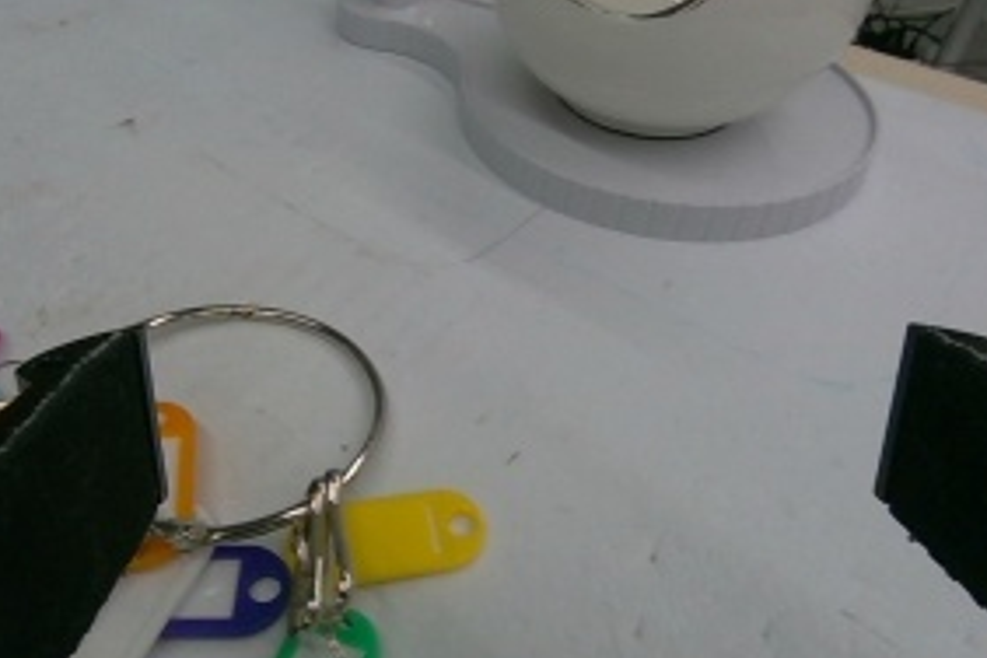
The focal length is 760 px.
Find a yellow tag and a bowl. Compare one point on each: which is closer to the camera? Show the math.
Yellow tag: at (414, 533), depth ≈ 18.1 cm
Bowl: at (677, 8), depth ≈ 22.5 cm
Comparison: 18.1 < 22.5
Closer: yellow tag
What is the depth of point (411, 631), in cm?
16.8
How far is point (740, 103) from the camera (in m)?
0.256
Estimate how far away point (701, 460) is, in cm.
20.0
